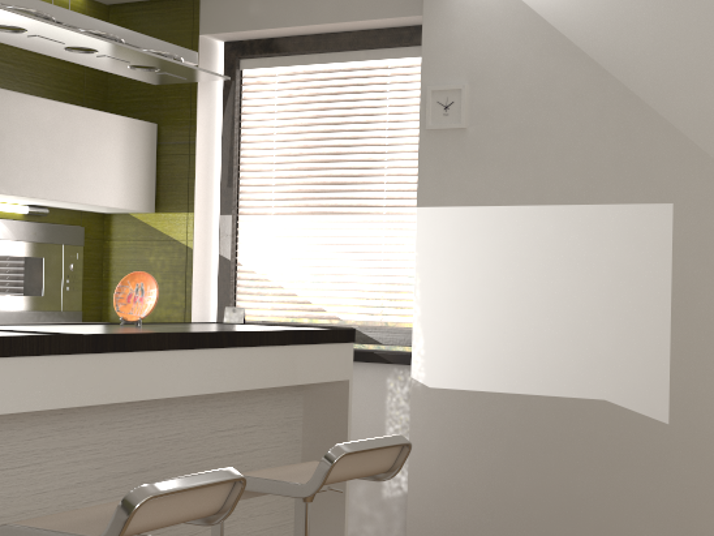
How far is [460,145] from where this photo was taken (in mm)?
4809

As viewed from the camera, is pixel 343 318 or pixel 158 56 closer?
pixel 158 56

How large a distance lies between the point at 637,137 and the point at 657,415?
3.52 feet

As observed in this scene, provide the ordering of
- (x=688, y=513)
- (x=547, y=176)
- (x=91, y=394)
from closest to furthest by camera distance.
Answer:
(x=91, y=394) < (x=688, y=513) < (x=547, y=176)

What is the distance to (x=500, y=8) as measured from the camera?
4.74 meters

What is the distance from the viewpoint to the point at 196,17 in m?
5.64

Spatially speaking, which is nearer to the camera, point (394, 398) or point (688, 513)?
point (688, 513)

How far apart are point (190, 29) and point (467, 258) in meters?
1.89

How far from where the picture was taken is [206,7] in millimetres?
5622

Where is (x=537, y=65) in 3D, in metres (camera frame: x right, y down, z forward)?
(0.73, -0.81, 4.66)

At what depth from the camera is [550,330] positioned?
458cm

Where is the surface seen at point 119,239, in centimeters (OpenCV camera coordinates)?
(-118, -14, 584)

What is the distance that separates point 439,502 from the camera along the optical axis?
4794 millimetres

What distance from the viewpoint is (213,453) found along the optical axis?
4009mm

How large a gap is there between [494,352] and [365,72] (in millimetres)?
10521

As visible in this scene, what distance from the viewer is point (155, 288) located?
4073mm

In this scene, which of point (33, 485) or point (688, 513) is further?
point (688, 513)

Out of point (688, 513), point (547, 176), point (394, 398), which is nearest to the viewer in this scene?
point (688, 513)

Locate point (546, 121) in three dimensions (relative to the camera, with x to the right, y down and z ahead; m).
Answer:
(0.76, -0.58, 4.63)

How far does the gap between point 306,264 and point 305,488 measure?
2.46 metres

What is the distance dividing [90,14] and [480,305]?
251 cm

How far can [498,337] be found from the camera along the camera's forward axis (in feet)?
15.4

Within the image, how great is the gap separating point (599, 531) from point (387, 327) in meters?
1.38
